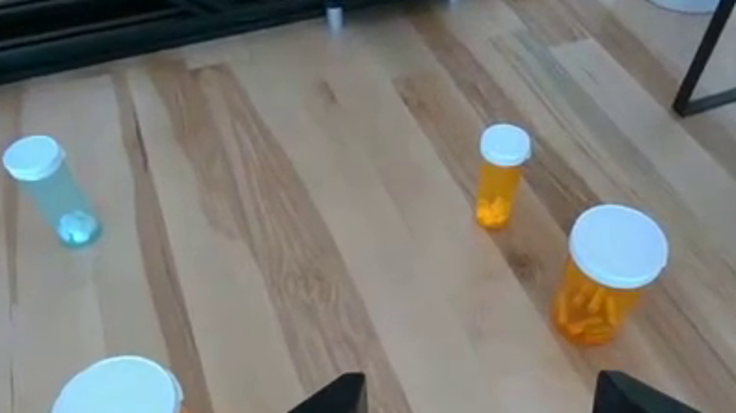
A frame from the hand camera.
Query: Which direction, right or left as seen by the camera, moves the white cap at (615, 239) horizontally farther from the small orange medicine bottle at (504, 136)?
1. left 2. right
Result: 2
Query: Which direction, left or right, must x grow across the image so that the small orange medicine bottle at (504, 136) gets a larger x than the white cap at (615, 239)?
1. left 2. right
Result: 1
